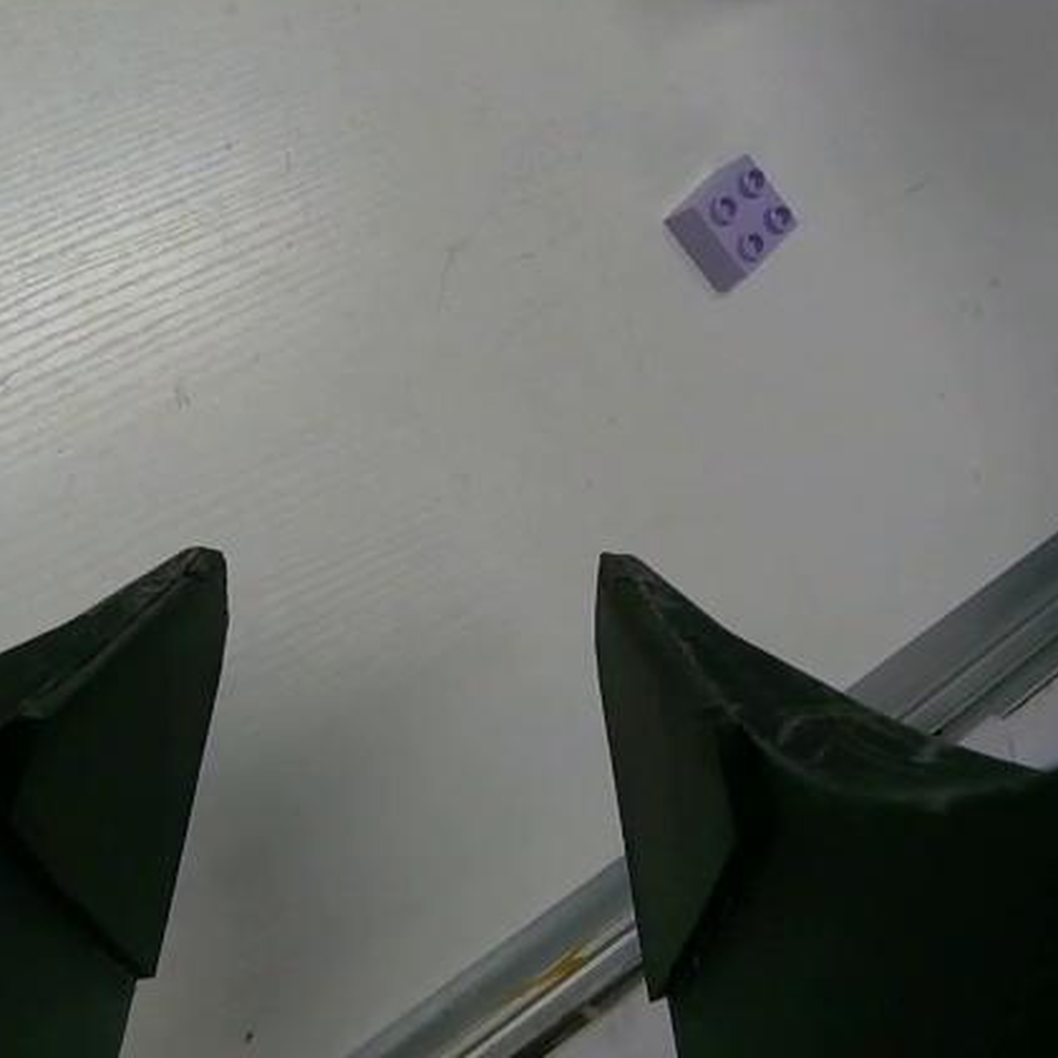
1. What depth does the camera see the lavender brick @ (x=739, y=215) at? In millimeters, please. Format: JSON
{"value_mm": 342}
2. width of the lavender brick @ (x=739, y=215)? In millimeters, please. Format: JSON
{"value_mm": 36}
